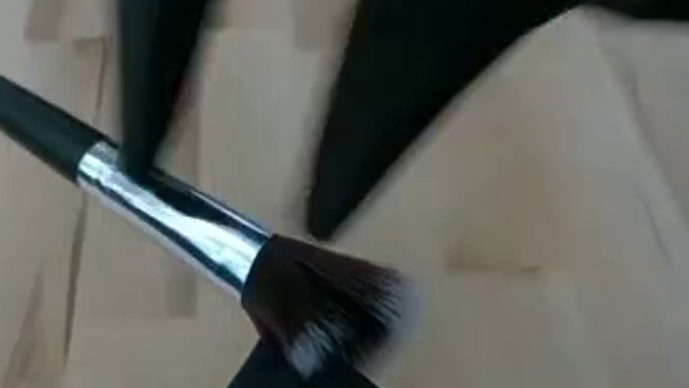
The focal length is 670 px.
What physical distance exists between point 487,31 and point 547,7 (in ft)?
0.039

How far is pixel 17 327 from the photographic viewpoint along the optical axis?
0.214 metres

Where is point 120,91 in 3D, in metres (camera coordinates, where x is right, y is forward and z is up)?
(-0.037, 0.107, 0.017)

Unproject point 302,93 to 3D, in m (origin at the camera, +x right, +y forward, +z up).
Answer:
(-0.020, 0.295, 0.043)

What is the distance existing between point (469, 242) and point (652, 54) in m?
0.138

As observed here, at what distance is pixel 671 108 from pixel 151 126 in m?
0.255

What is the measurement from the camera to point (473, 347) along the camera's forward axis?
0.733 feet

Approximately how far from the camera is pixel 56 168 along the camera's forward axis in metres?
0.130

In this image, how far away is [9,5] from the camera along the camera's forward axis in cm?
32.5

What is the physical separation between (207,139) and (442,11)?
0.544 feet

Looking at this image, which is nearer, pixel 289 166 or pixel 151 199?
pixel 151 199

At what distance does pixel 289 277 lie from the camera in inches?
4.09

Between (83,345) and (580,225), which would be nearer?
(83,345)

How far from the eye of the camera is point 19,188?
252 millimetres

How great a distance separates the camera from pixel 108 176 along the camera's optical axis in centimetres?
12.2

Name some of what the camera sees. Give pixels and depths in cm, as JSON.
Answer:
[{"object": "small brush", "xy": [176, 217], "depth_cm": 11.5}]

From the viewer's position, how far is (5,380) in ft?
0.661
